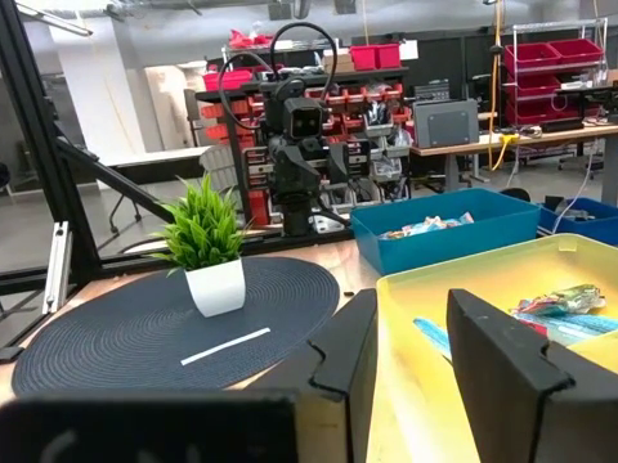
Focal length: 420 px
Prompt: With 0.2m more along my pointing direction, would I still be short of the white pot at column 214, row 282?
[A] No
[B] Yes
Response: B

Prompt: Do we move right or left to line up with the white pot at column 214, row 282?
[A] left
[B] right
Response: A

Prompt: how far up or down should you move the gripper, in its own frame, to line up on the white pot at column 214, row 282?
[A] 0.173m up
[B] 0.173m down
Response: B

